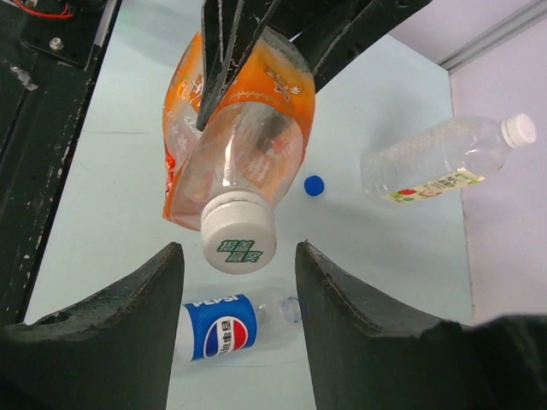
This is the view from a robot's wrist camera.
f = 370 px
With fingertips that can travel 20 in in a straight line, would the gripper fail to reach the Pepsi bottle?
no
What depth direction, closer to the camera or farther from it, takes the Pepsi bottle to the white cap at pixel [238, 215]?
closer
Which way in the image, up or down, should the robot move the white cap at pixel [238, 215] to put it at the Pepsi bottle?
down
